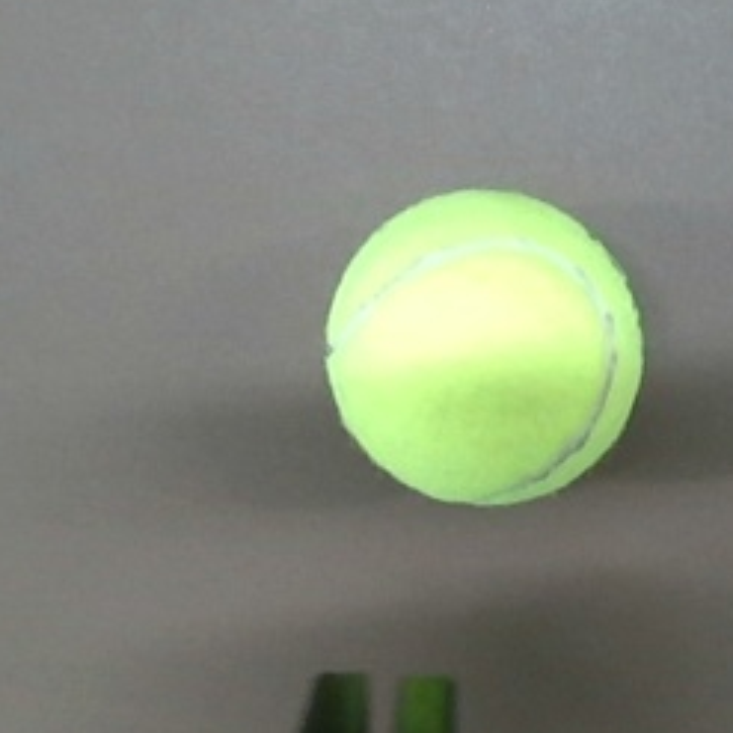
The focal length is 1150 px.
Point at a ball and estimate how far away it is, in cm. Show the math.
Position in the image: (479, 345)
Edge pixels: (370, 237), (595, 461)
Size in pixels = sqrt((595 - 370)^2 + (461 - 237)^2) = 317 px
True size ≈ 6.4 cm
Depth = focal length * true size / size in pixels = 1150 * 6.4 / 317 = 23.2 cm
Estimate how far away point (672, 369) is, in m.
0.27
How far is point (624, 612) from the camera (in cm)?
27.7
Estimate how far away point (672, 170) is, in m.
0.27
